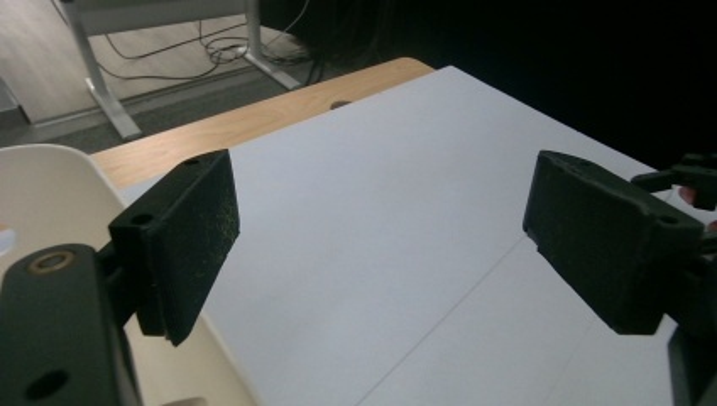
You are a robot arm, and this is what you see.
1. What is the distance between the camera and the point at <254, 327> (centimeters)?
28.1 cm
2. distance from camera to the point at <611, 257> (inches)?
3.0 in
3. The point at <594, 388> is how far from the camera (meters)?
0.286 m
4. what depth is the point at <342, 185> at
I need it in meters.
0.412 m
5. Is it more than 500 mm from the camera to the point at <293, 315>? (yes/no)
no
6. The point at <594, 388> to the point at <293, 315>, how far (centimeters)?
24.4 cm
